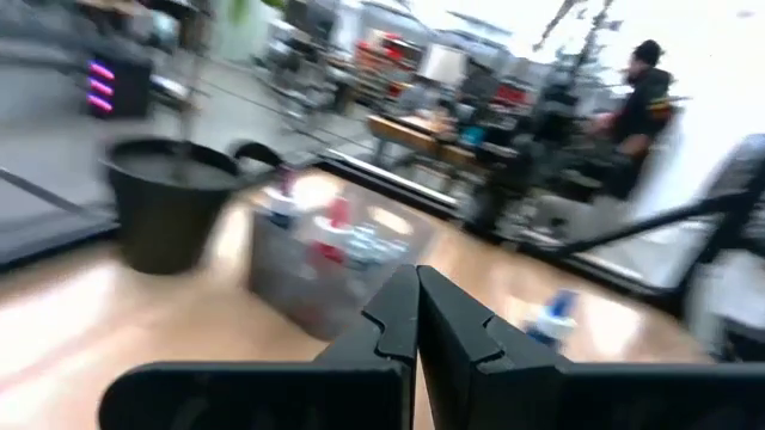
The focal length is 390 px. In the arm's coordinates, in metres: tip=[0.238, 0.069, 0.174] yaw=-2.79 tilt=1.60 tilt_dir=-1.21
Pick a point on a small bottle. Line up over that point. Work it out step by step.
Small bottle: at (554, 324)
Going straight down, the gripper lands: below the picture
Offset right in the picture: about 0.160 m
Offset up in the picture: about 0.176 m
Picture right, in the arm's axes = (cos(yaw), sin(yaw)) = (cos(-2.79), sin(-2.79)) = (-0.939, -0.344)
Picture up, in the arm's axes = (-sin(yaw), cos(yaw)) = (0.344, -0.939)
Move = offset right * picture right + offset up * picture up = 0.160 * (-0.939, -0.344) + 0.176 * (0.344, -0.939) = (-0.090, -0.220) m
New position = tip + move = (0.238, 0.069) + (-0.090, -0.220) = (0.148, -0.151) m
Distance to move = sqrt((-0.090)^2 + (-0.220)^2) = 0.238 m
Already lined up (within 0.02 m)? 0.238 >= 0.02, so no
